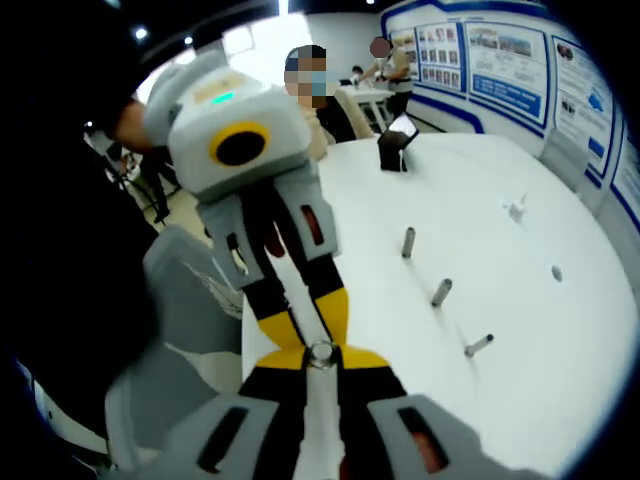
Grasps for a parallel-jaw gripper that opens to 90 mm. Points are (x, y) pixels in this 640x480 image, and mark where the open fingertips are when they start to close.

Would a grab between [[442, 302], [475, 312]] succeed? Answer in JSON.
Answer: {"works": false, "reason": "finger_hits_object"}

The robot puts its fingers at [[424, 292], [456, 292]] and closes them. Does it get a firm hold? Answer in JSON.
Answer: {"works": true}

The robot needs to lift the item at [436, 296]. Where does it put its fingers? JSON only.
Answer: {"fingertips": [[427, 300], [453, 289]]}

